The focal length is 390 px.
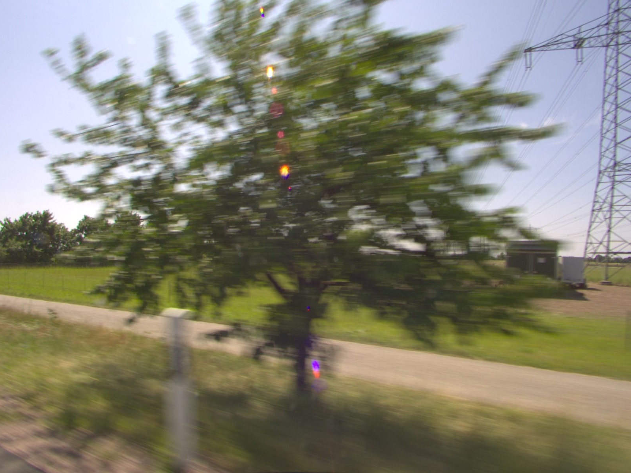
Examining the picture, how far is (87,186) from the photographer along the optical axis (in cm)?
475

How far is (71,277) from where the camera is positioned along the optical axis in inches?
1369

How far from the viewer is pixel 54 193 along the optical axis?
4754 millimetres

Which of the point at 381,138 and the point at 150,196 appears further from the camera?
the point at 150,196

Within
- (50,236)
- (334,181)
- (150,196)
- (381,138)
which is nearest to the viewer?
(381,138)

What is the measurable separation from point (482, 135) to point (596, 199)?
45107mm

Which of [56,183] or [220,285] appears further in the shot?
[56,183]

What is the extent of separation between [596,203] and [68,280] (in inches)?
1972

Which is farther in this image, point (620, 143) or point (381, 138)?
point (620, 143)

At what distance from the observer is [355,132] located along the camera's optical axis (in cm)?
366

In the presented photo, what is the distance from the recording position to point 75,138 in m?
4.22

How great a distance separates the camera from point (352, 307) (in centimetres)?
397

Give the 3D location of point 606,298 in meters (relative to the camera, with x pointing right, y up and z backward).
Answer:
(18.69, -3.87, -25.85)

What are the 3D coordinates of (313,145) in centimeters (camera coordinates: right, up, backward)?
(-3, 89, -395)

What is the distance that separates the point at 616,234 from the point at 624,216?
1718mm

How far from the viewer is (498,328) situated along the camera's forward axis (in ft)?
45.4

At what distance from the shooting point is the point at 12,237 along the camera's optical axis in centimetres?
4817

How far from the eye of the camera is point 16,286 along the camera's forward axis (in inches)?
998

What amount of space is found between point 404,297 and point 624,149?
44032 millimetres

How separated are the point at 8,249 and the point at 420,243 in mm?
58464

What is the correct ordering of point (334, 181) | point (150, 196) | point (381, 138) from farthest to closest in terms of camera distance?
point (150, 196), point (334, 181), point (381, 138)

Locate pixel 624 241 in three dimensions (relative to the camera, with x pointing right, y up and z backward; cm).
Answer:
(2779, -44, -3643)

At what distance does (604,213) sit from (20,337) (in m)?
46.2
